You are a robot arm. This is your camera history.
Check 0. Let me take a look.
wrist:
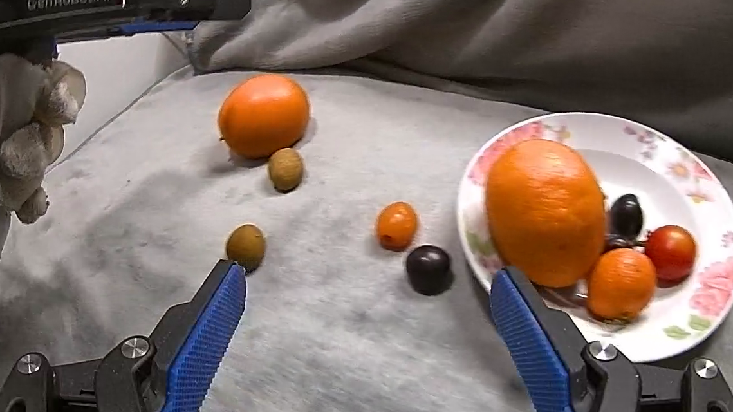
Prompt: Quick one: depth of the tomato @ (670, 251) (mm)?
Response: 159 millimetres

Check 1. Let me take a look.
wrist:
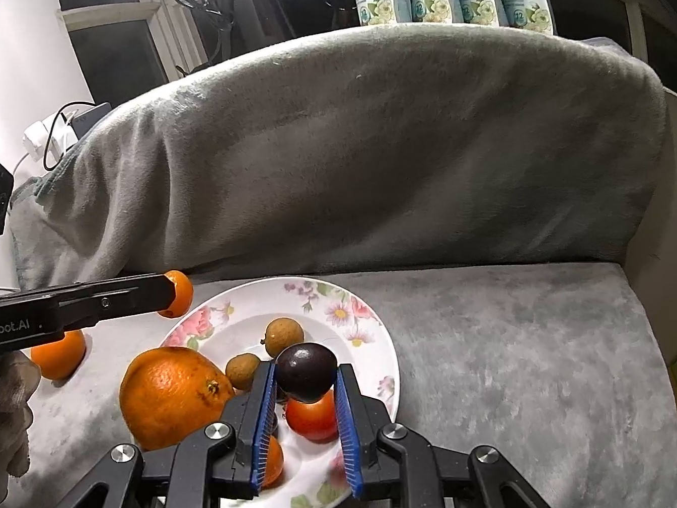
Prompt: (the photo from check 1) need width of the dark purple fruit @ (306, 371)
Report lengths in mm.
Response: 23 millimetres

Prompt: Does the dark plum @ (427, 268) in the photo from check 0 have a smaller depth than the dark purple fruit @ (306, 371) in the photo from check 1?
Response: no

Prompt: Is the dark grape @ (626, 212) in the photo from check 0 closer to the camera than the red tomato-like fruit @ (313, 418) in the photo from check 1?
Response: no

